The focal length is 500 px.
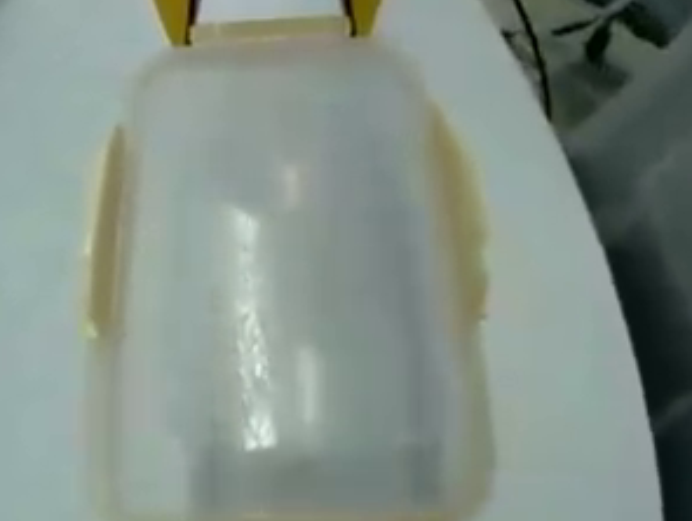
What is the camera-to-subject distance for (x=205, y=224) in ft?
0.640

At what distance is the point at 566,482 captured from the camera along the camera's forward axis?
21.3cm

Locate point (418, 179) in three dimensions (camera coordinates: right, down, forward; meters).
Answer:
(0.032, -0.035, 0.213)

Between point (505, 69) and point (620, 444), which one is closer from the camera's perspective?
point (620, 444)

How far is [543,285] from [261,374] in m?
0.167

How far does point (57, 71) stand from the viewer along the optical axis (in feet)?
1.103

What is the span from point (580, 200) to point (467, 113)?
92 mm

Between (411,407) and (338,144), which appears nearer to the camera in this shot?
(411,407)

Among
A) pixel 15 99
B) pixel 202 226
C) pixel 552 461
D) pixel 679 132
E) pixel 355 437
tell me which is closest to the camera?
pixel 355 437

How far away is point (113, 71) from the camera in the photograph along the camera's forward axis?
33.2 centimetres

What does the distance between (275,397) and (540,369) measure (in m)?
0.144

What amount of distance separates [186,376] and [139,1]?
0.369 m

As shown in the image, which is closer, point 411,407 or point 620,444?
point 411,407

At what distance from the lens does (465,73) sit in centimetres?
33.6

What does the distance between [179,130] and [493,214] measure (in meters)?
0.177

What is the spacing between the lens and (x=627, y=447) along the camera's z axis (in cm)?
22.1

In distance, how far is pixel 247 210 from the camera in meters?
0.198

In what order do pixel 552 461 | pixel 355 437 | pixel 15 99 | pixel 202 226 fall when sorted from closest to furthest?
pixel 355 437, pixel 202 226, pixel 552 461, pixel 15 99

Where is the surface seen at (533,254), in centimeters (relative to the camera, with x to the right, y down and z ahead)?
(10.7, -0.5, 27.0)

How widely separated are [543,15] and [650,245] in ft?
5.565

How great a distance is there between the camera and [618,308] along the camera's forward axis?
257mm

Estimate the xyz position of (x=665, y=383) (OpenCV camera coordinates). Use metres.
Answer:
(0.193, 0.066, 0.247)

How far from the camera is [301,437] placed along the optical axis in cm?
16.5
